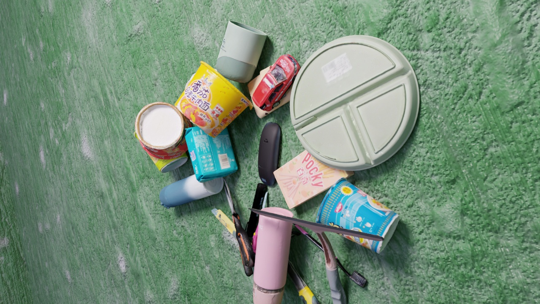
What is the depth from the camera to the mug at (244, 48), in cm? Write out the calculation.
Edges: (248, 25), (230, 79)
Real size parallel to the image plane ≈ 11.9 cm
Apparent size = sqrt((248 - 230)^2 + (79 - 25)^2) = 57 px
Focal length ≈ 390 px
Distance = focal length * real size / apparent size = 390 * 11.9 / 57 = 81.4 cm
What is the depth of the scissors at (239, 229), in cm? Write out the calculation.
Edges: (225, 179), (248, 276)
Real size parallel to the image plane ≈ 22.3 cm
Apparent size = sqrt((248 - 225)^2 + (276 - 179)^2) = 100 px
Distance = focal length * real size / apparent size = 390 * 22.3 / 100 = 87.0 cm
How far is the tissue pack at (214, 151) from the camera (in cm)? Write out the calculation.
Edges: (196, 126), (210, 180)
Real size parallel to the image plane ≈ 12.7 cm
Apparent size = sqrt((210 - 196)^2 + (180 - 126)^2) = 56 px
Distance = focal length * real size / apparent size = 390 * 12.7 / 56 = 88.4 cm
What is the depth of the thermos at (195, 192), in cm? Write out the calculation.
Edges: (159, 198), (223, 179)
Real size parallel to the image plane ≈ 17.1 cm
Apparent size = sqrt((223 - 159)^2 + (198 - 179)^2) = 67 px
Distance = focal length * real size / apparent size = 390 * 17.1 / 67 = 99.5 cm
